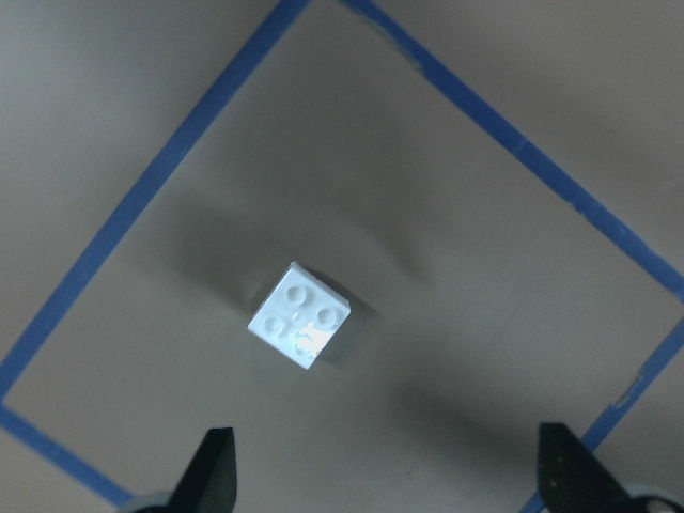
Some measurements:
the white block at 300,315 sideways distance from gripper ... left: 0.032 metres
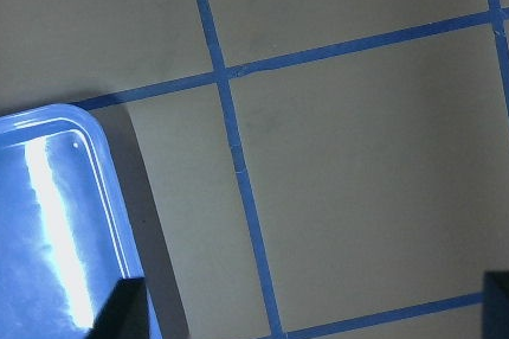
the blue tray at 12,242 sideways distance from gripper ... left: 0.237 metres
